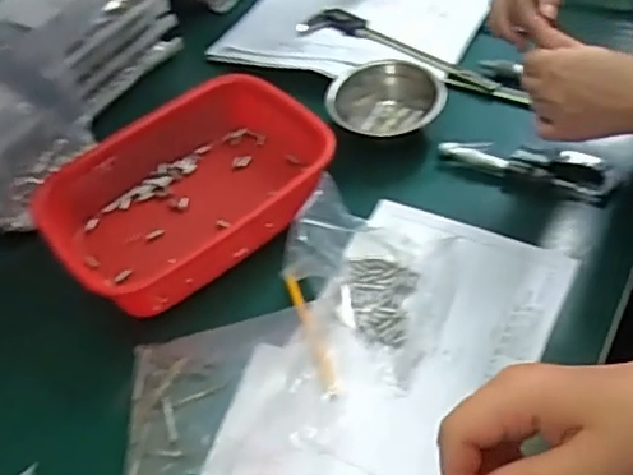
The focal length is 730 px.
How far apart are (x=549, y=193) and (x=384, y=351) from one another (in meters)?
0.245

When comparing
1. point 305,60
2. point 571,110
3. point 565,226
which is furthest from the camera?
point 305,60

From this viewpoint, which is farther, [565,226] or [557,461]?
[565,226]

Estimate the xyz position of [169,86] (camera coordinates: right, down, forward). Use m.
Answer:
(-0.195, -0.200, 0.959)

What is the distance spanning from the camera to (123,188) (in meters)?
0.793

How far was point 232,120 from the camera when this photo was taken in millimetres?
805

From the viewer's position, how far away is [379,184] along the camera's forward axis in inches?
30.32

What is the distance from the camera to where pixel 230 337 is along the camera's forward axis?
26.02 inches

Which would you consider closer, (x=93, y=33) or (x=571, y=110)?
(x=571, y=110)

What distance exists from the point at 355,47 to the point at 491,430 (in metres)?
0.652

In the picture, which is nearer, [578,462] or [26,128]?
[578,462]

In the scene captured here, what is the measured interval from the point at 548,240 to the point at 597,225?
51mm

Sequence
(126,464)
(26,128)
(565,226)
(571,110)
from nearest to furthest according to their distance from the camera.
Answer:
1. (571,110)
2. (126,464)
3. (565,226)
4. (26,128)

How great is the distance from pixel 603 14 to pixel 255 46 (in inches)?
17.15

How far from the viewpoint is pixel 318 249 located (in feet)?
2.132

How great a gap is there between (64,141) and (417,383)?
1.587ft

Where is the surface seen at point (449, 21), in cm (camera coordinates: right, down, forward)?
(18.9, -30.7, 102.1)

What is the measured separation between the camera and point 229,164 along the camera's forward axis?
2.644 ft

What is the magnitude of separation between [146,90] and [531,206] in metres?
0.514

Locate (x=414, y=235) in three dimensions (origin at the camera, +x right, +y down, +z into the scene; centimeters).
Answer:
(9.6, -0.2, 71.3)

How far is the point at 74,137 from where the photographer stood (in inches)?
32.29

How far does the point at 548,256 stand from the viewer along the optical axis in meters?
0.693

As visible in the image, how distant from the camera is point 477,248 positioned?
701mm
